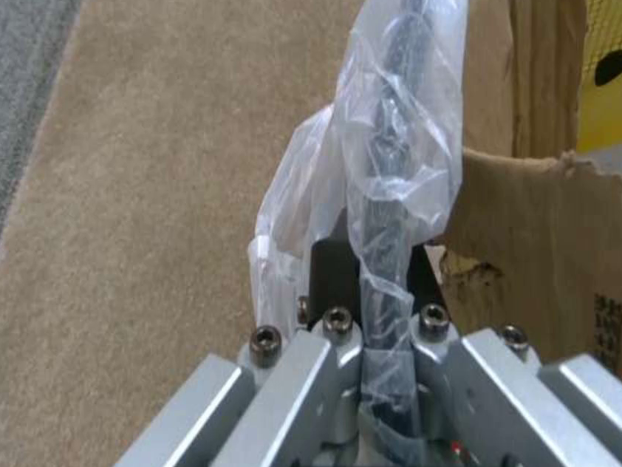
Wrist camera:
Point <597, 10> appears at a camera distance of 0.15 meters.
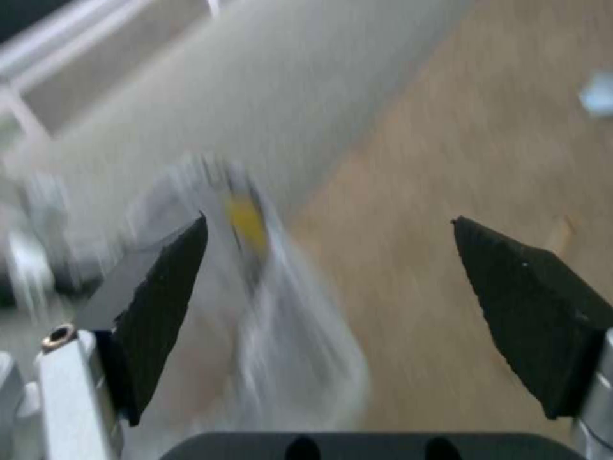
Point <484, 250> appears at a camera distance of 0.11 meters.
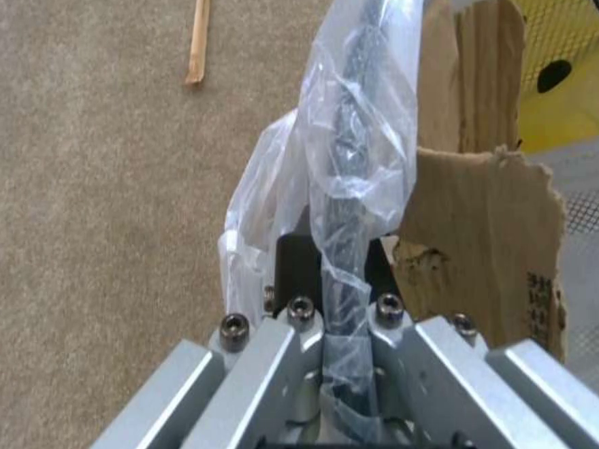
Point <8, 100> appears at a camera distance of 0.40 meters.
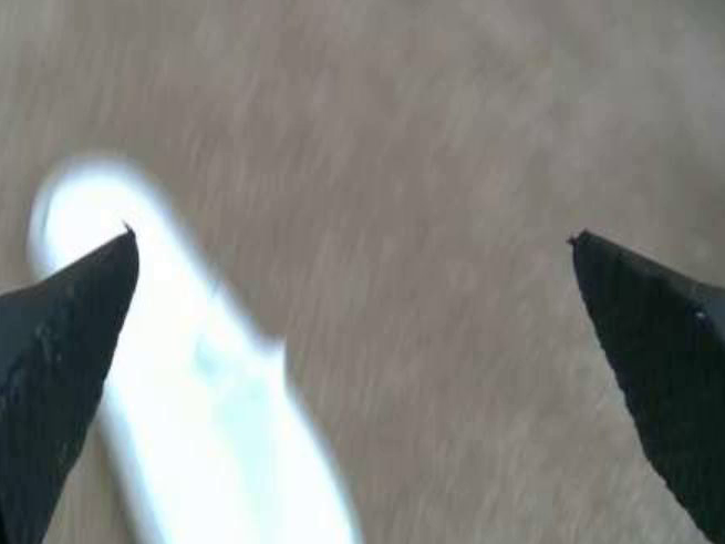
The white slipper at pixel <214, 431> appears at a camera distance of 0.27 meters.
